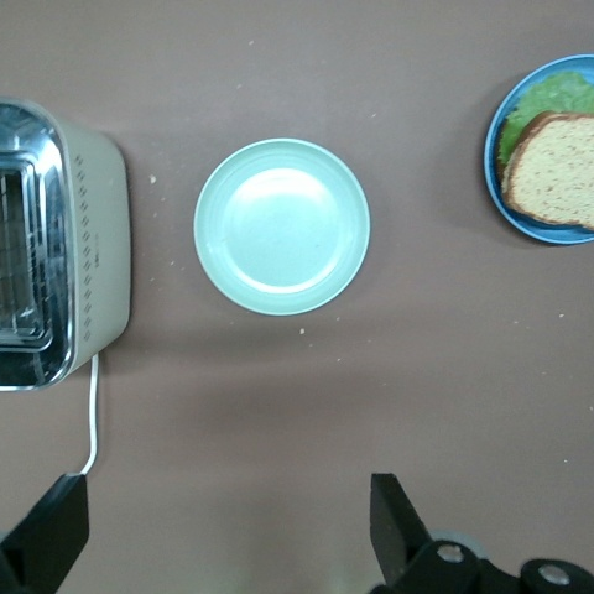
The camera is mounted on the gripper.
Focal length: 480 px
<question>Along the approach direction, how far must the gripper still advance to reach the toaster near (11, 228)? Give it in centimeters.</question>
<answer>The toaster near (11, 228): 26.9 centimeters.</answer>
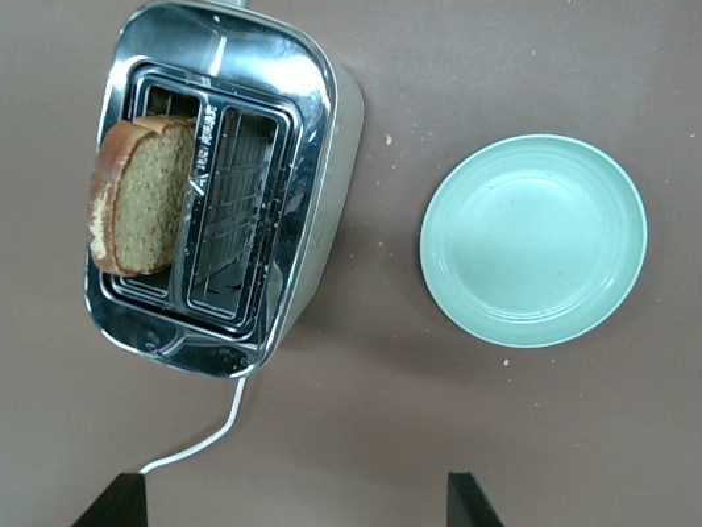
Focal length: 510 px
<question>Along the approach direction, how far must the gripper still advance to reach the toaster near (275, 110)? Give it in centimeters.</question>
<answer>The toaster near (275, 110): 16.5 centimeters.</answer>
